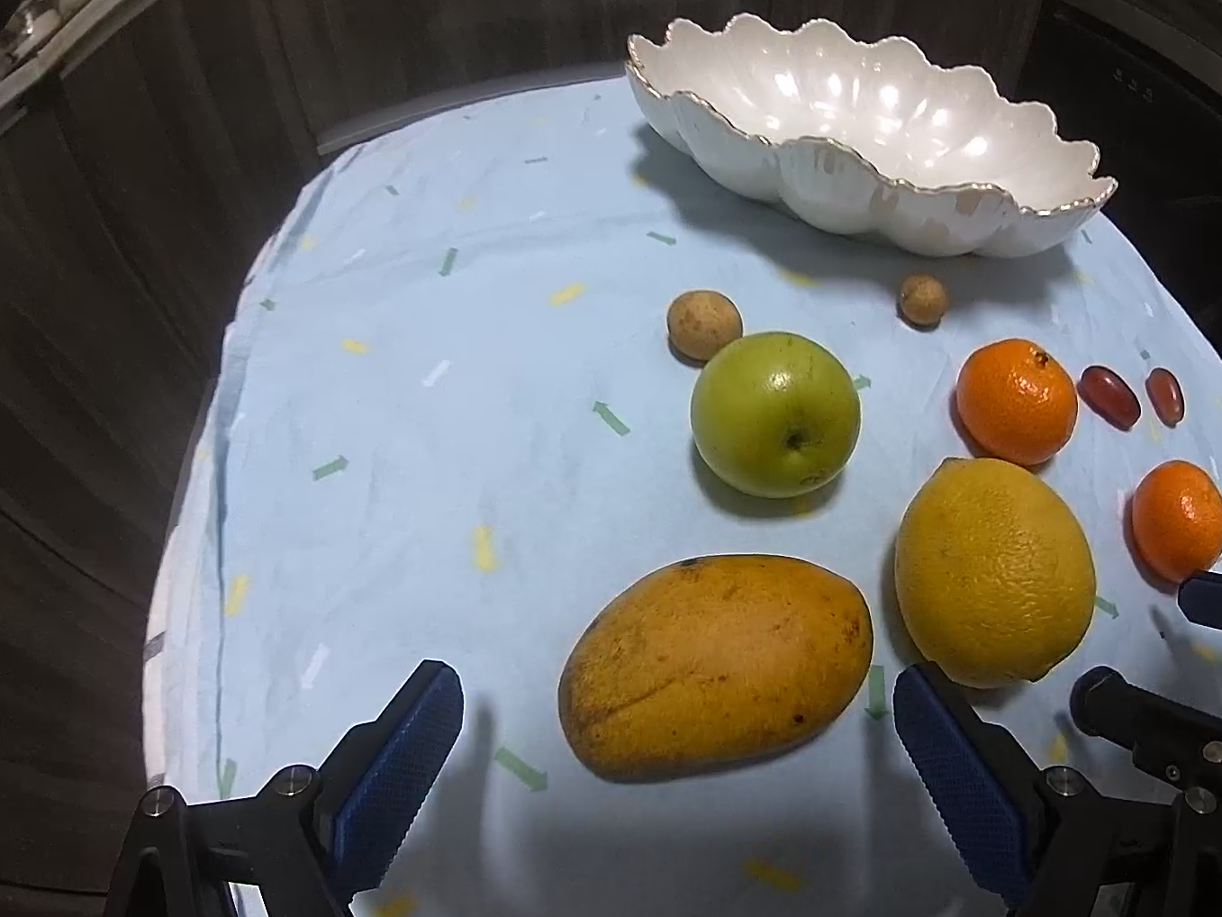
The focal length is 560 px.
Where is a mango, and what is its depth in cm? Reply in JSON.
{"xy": [721, 661], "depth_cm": 11.1}
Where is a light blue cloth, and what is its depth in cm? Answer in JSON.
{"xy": [416, 478], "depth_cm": 16.6}
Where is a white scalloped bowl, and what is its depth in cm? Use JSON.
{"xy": [846, 132], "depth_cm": 30.1}
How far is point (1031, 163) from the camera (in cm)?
25.2
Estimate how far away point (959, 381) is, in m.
0.177
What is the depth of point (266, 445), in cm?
16.9
